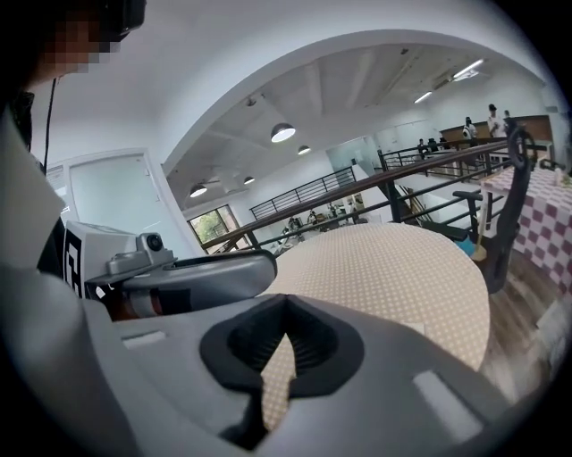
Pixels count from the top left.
depth of the spot at pixel (x=315, y=199) 1.07m.
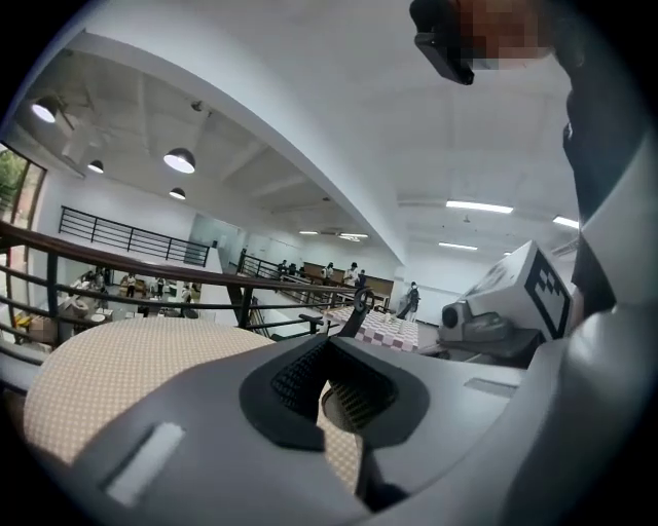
depth of the spot at pixel (x=430, y=164) 2.58m.
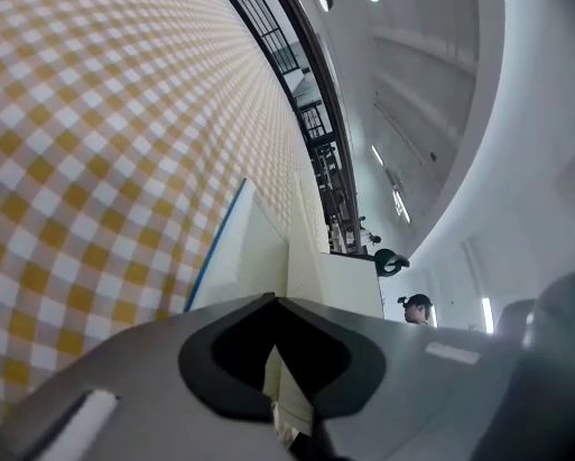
depth of the spot at pixel (x=212, y=146) 0.14m.
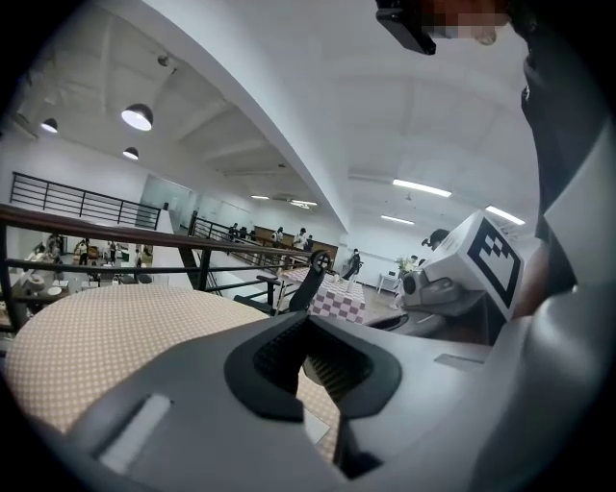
depth of the spot at pixel (x=385, y=226) 6.08m.
